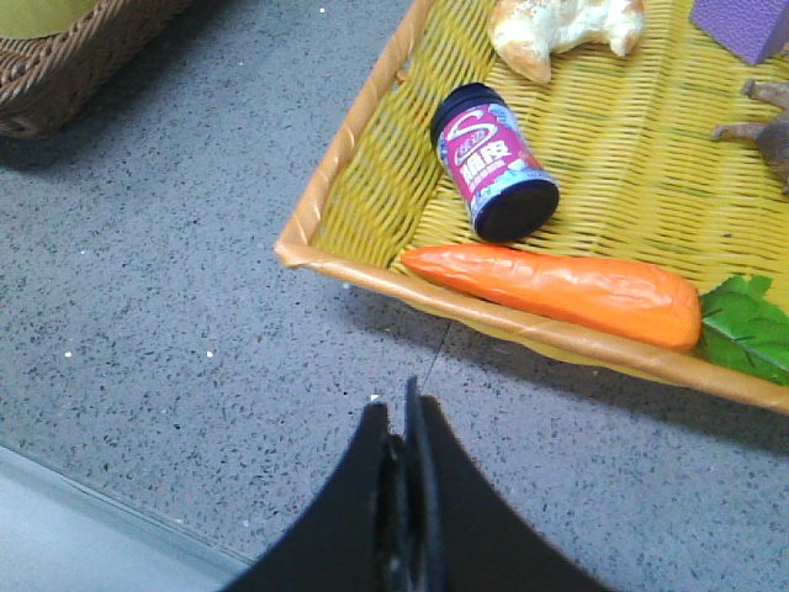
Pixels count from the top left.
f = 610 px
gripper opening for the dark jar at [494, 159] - 1.7 inches
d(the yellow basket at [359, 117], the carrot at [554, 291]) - 5.3 inches
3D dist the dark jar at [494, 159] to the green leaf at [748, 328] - 5.4 inches
